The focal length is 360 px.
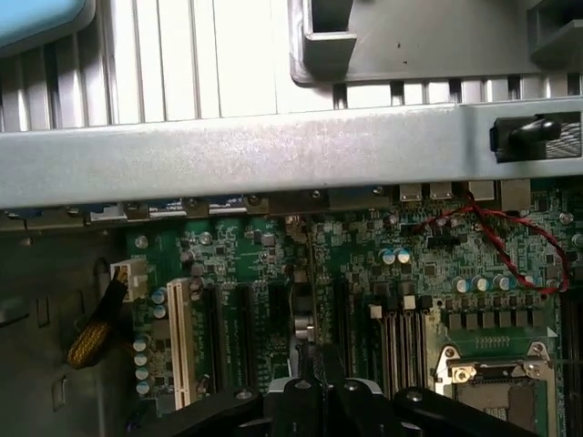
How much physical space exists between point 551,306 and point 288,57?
0.24m

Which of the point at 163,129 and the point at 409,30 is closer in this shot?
the point at 163,129

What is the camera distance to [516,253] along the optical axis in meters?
0.23

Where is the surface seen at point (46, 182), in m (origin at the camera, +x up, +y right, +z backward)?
(0.009, -0.053, -0.078)

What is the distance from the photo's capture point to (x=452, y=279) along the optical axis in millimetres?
228

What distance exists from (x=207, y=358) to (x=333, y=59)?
0.680ft

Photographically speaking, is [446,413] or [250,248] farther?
[250,248]

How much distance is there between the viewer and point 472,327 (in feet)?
0.73

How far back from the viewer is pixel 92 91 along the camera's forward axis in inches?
9.64

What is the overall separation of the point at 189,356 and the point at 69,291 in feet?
0.26

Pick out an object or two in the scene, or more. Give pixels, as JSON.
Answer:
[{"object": "gpu", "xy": [310, 309]}]

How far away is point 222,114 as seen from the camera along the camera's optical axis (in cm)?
24.2

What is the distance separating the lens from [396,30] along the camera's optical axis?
9.38 inches

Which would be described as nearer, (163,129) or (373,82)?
(163,129)

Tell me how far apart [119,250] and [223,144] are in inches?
7.36

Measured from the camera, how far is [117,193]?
0.08m

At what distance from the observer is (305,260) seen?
23.0 cm

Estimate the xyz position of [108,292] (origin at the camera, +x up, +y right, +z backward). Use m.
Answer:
(-0.036, -0.093, -0.182)
